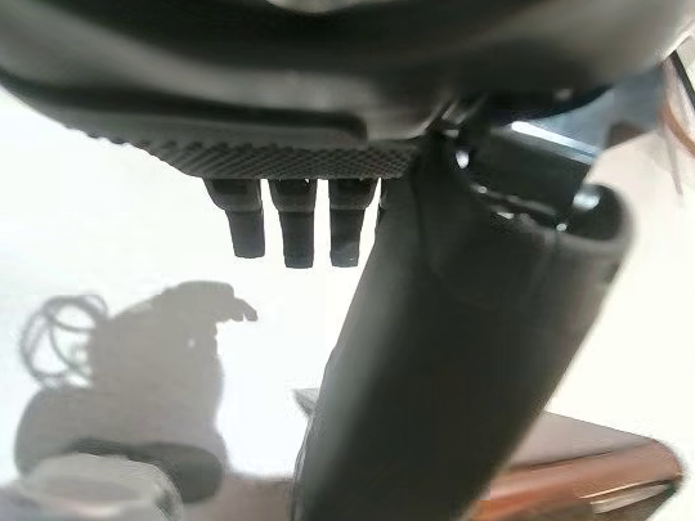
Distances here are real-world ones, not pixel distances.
The straight-line distance between the spot at (16, 188) and the spot at (80, 292) is 5.7 in.
From the look of it, the spot at (26, 313) is 18.7 in from the camera.
Between the spot at (691, 399) and the spot at (16, 188), the one more in the foreground is the spot at (16, 188).
Measured from the camera, the spot at (681, 297) is 48.8 in away.
In this image, the depth of the spot at (80, 292) is roughly 19.9 in.
